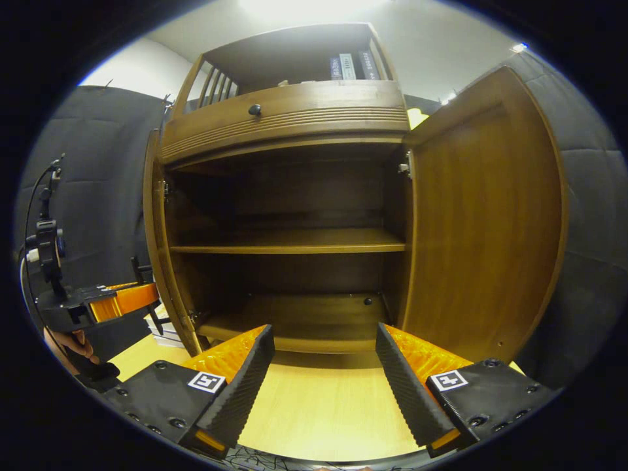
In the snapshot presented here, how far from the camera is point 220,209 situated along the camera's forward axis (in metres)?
0.62

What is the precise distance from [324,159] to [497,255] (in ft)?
1.70

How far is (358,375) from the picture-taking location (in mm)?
413

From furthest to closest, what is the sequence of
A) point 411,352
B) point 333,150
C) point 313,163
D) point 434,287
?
point 313,163 → point 333,150 → point 434,287 → point 411,352

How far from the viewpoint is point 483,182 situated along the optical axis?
0.13m

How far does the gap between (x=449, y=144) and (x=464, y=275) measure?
16.1 centimetres

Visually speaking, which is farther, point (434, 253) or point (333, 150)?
point (333, 150)

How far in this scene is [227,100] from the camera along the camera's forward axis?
0.34m

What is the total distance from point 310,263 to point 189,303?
42.6cm

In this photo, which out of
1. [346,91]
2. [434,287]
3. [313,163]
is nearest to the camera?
[434,287]

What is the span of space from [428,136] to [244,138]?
1.027 feet

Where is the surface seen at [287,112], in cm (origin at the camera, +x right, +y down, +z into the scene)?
(-5.2, -25.7, 32.3)

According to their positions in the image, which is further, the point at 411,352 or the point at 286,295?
the point at 286,295

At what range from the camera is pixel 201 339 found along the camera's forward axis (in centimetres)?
47.5

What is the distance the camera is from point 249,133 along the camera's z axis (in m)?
0.34

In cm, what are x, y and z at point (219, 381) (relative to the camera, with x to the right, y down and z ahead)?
(-4.2, 7.0, 6.2)

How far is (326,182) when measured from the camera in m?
0.64

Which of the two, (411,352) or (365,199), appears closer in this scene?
(411,352)

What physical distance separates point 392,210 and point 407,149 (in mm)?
207

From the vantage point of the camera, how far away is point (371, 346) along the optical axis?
0.41 meters

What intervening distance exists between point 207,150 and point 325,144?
0.787 ft

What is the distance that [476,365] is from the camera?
5.5 centimetres

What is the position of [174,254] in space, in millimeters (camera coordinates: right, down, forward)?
(-338, 48, 427)
